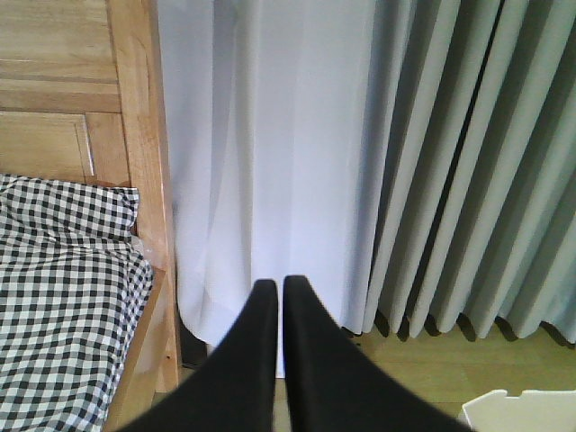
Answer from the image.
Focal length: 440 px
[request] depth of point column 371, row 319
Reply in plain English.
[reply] In camera coordinates, point column 371, row 319 has a depth of 131.2 centimeters.
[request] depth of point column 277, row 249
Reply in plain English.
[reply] In camera coordinates, point column 277, row 249 has a depth of 100.0 centimeters.
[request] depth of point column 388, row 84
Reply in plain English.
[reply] In camera coordinates, point column 388, row 84 has a depth of 96.0 centimeters.
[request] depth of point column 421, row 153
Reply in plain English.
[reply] In camera coordinates, point column 421, row 153 has a depth of 110.9 centimeters.
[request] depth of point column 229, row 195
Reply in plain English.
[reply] In camera coordinates, point column 229, row 195 has a depth of 97.0 centimeters.
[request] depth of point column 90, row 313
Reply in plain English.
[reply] In camera coordinates, point column 90, row 313 has a depth of 66.0 centimeters.
